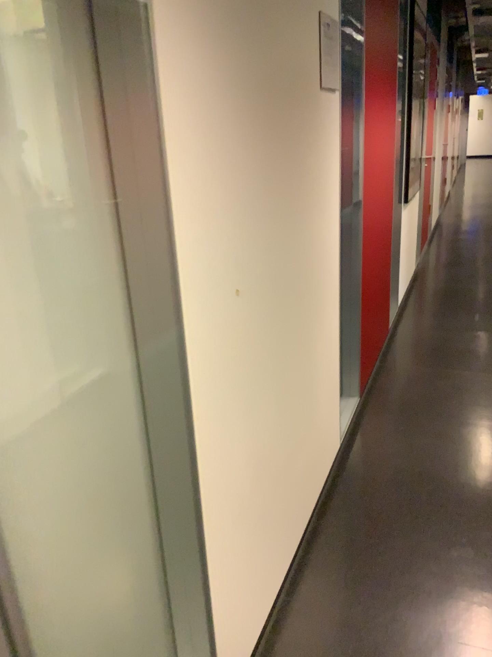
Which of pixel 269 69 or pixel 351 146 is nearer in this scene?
pixel 269 69

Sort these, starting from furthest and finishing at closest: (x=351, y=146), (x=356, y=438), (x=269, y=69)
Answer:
(x=356, y=438), (x=351, y=146), (x=269, y=69)

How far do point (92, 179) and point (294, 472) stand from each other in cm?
119

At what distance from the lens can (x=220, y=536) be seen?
123cm

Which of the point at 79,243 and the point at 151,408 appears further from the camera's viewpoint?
the point at 151,408

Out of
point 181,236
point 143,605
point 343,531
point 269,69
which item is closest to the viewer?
point 181,236

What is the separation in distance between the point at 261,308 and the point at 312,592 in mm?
970

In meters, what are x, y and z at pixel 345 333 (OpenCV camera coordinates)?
(0.44, 0.05, 2.38)

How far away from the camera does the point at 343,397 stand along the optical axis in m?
2.42

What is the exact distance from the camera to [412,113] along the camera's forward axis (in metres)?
4.53

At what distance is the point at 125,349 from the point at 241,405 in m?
0.38

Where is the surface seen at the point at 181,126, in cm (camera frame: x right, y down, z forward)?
(-11, -33, 93)

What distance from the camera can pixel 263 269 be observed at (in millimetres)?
1381

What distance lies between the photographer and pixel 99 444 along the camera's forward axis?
37.5 inches

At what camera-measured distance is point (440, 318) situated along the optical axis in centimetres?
412

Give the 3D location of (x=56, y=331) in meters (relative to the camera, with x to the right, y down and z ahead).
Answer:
(-0.28, 0.01, 0.83)

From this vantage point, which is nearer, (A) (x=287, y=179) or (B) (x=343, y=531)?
(A) (x=287, y=179)

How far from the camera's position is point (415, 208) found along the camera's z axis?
487 cm

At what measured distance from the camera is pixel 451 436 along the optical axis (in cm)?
254

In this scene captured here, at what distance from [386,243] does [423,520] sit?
1.59 metres

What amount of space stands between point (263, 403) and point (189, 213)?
2.08ft

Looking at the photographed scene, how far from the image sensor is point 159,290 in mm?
960

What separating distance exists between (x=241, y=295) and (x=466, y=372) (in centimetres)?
238
